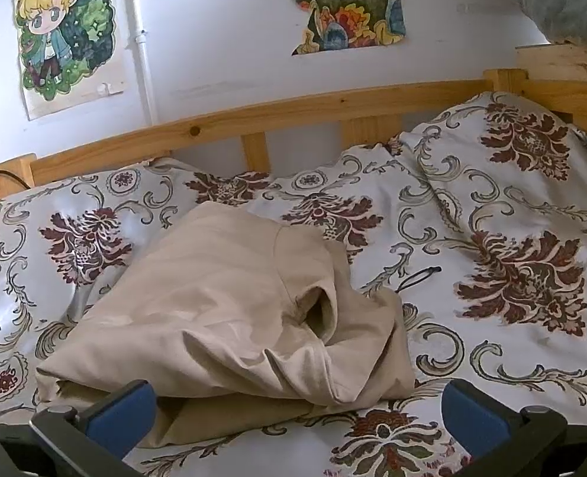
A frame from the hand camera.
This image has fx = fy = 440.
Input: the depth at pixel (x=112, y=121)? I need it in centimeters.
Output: About 87.5 cm.
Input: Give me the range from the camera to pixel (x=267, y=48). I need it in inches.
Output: The depth is 33.1 in.
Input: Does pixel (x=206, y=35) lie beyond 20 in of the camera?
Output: yes
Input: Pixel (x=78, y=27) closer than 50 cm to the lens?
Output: no
